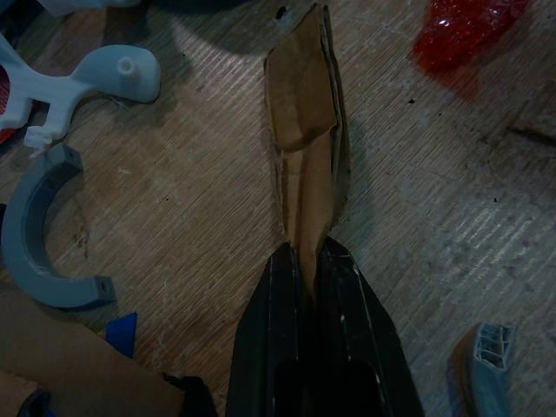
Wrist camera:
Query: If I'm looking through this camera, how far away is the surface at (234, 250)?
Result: ~126 mm
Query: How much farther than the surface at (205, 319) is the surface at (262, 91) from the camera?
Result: ~21 mm
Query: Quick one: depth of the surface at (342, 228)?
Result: ~121 mm
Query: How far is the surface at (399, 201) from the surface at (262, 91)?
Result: ~67 mm
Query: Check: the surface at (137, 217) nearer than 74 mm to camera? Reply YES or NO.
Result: NO
